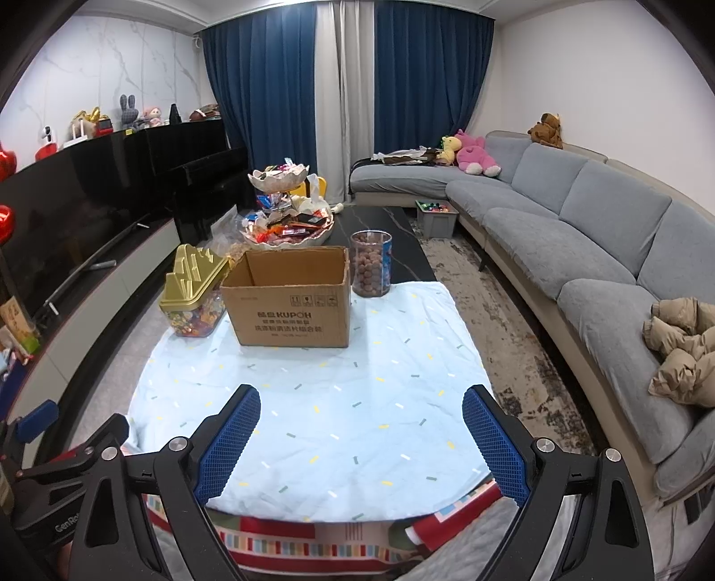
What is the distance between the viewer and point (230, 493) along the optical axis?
30.3 centimetres

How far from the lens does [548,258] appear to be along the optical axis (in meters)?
0.87

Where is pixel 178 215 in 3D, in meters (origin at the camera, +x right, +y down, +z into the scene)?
(-1.339, -0.674, 1.615)

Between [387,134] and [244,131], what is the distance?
1490 mm

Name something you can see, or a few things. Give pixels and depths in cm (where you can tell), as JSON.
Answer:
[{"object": "sofa", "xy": [581, 241], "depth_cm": 100.8}, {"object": "box", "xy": [288, 299], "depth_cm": 47.0}, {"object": "two-tier petal-shaped snack stand", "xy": [286, 214], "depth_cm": 89.0}, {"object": "tan jacket", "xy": [683, 352]}]

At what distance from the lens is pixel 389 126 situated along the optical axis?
237.5 centimetres

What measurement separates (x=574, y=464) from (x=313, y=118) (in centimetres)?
293.0

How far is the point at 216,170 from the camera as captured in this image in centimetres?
186.7

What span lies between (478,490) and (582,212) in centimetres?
160.6

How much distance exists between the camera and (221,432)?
7.6 centimetres

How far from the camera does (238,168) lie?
2.28 meters

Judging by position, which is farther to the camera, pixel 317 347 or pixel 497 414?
pixel 317 347

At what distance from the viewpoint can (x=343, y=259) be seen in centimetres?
58.2

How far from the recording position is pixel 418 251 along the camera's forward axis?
89.6 cm

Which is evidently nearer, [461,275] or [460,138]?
[461,275]

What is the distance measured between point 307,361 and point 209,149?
8.957ft

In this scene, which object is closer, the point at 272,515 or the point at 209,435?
the point at 209,435

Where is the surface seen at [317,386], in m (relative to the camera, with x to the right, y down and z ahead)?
(-0.078, 0.140, 0.474)
